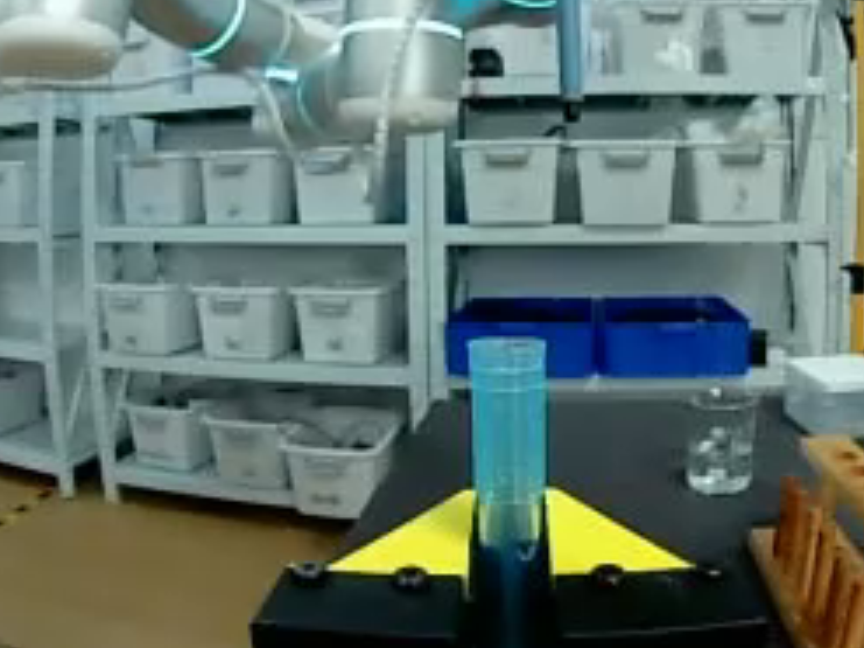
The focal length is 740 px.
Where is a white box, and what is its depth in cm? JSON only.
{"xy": [505, 173], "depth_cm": 201.9}
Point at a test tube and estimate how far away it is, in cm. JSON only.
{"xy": [505, 411], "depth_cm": 10.5}
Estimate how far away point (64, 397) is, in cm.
239.2
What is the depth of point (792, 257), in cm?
246.0
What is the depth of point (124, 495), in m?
2.27
